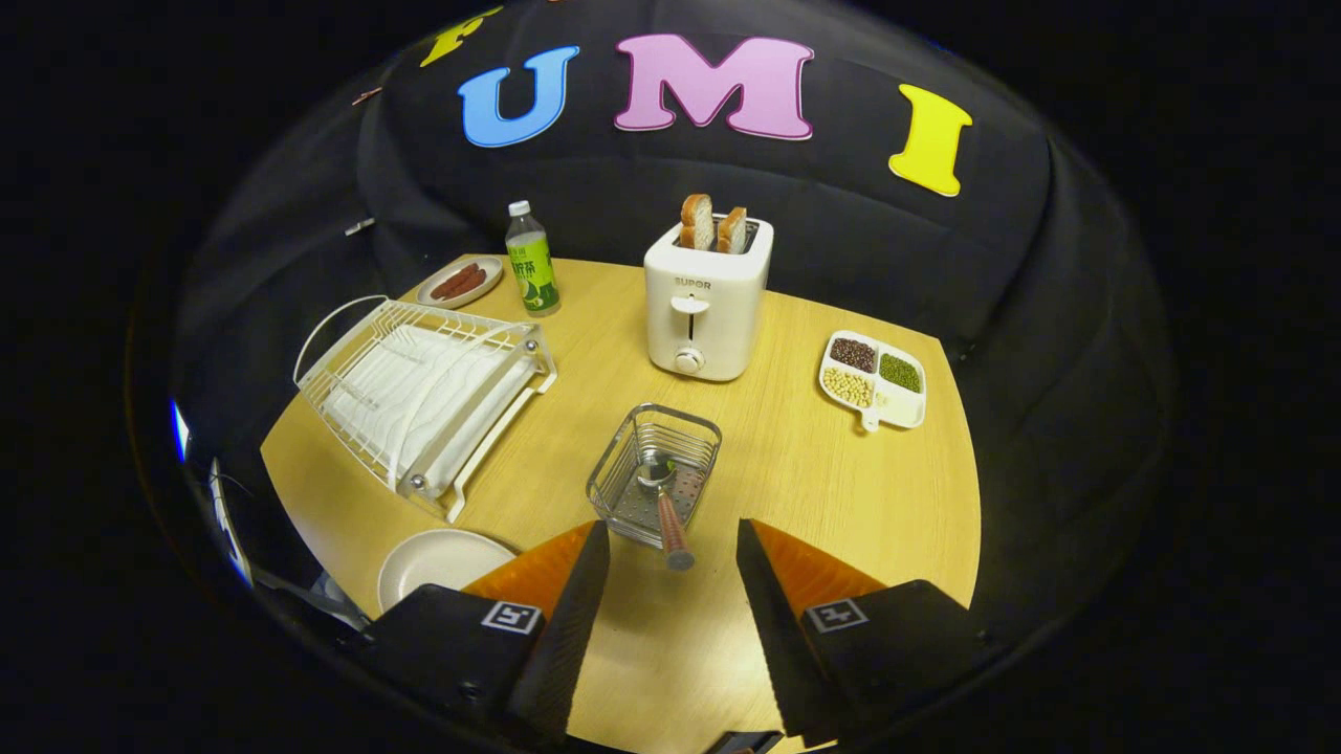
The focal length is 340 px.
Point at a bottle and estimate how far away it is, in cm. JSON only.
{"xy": [528, 244], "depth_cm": 40.4}
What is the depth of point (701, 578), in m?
0.240
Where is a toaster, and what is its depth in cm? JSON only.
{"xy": [705, 284], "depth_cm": 30.1}
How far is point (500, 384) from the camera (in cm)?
37.9
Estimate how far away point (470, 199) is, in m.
0.609
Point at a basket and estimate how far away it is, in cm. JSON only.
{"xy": [416, 389], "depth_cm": 37.6}
